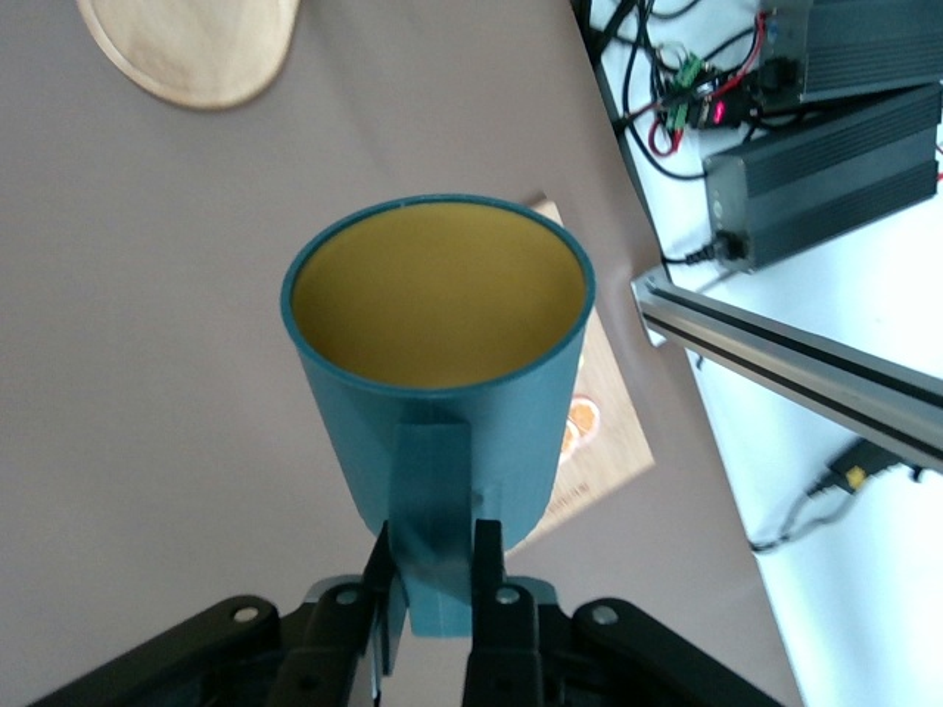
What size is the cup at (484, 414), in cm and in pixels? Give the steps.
Real size ≈ 11.3 cm
Endpoints: (401, 200), (529, 530)
Apparent size = sqrt((529 - 401)^2 + (530 - 200)^2) = 354 px
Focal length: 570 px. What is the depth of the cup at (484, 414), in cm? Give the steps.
Depth = focal length * real size / apparent size = 570 * 11.3 / 354 = 18.2 cm
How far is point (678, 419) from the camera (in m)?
0.669
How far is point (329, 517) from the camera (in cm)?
57.4
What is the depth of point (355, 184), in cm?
47.7
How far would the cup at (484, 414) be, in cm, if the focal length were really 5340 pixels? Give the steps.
Depth = focal length * real size / apparent size = 5340 * 11.3 / 354 = 170.5 cm
